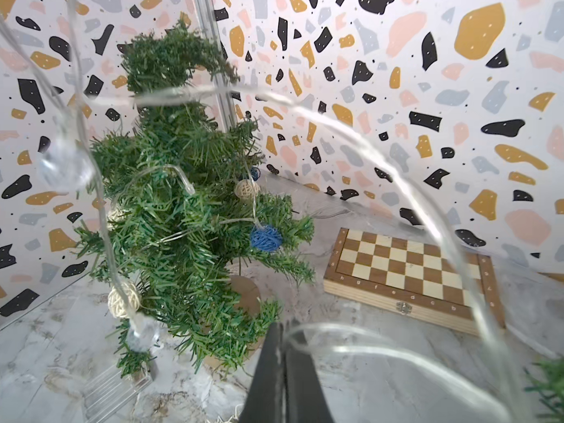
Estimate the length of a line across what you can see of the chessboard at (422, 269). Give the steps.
Actual size ≈ 12.3 cm
Edge pixels: (410, 316), (430, 244)
Apparent size = √((430 - 410)² + (316 - 244)²) = 75 px
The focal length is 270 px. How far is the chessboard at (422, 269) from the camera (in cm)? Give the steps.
Distance = focal length × actual size / apparent size = 270 × 12.3 / 75 = 44.3 cm
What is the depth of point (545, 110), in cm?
37.1
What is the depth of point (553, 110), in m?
0.365
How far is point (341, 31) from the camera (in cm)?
50.2
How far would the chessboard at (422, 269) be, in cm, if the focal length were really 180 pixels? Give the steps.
Distance = focal length × actual size / apparent size = 180 × 12.3 / 75 = 29.5 cm
